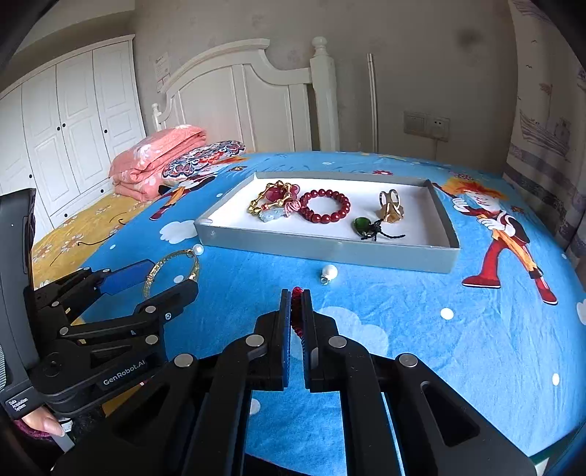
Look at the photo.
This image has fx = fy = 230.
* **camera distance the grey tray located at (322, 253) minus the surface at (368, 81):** -38.4 cm.
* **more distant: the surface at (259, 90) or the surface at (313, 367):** The surface at (259, 90).
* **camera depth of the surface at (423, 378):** 5.4 cm.
